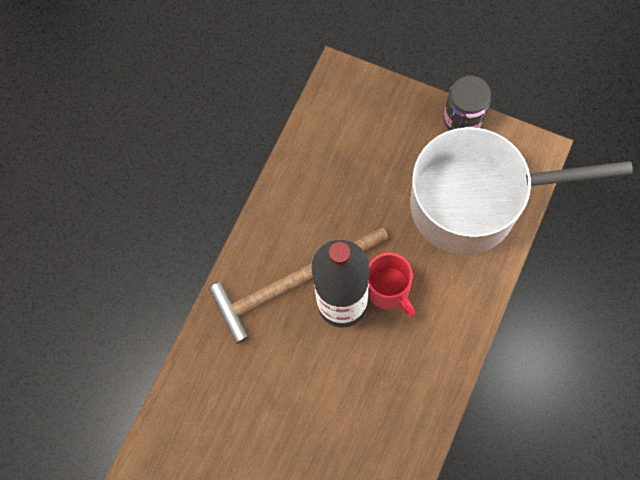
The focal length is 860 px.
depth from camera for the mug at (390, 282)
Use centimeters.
154 cm

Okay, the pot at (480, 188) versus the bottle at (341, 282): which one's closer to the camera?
the bottle

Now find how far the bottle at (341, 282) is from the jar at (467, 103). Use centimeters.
45 cm

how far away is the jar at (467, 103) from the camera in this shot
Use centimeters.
153 cm

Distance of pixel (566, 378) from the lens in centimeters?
216 cm

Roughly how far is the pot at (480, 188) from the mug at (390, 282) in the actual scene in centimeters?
24 cm

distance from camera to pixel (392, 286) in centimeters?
154 cm

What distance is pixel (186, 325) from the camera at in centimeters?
154 cm

